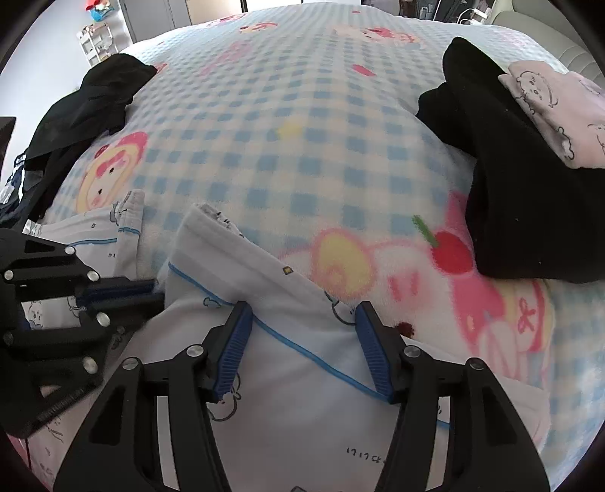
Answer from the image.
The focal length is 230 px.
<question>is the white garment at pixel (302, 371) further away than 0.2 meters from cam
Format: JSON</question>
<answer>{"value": false}</answer>
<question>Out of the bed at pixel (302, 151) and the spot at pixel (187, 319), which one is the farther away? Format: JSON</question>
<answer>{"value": "bed at pixel (302, 151)"}</answer>
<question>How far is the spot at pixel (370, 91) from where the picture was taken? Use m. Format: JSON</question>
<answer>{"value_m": 0.191}</answer>
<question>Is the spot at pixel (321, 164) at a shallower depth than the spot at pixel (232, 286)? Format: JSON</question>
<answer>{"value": false}</answer>
